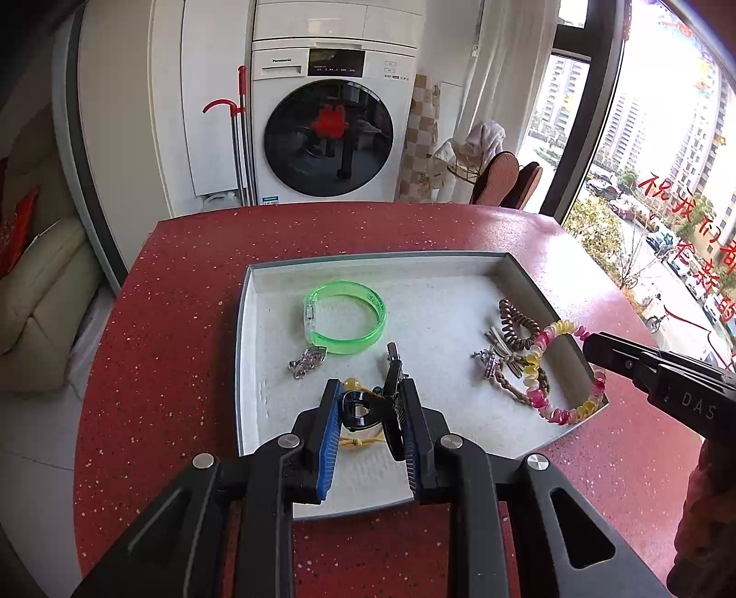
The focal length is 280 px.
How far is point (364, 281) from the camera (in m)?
0.29
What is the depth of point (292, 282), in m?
0.27
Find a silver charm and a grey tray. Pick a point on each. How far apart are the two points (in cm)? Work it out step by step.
Silver charm: at (305, 364), depth ≈ 21.6 cm
Grey tray: at (243, 368), depth ≈ 18.8 cm
Difference in the image plane ≈ 4.1 cm
Depth difference = 21.6 − 18.8 = 2.8 cm
Distance = √(difference in the image plane² + depth difference²) = √(4.1² + 2.8²) = 5.0 cm
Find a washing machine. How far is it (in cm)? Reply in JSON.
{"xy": [331, 119], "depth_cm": 85.7}
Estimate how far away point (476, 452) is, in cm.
7.0
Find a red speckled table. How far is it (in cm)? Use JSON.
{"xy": [184, 322], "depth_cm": 23.6}
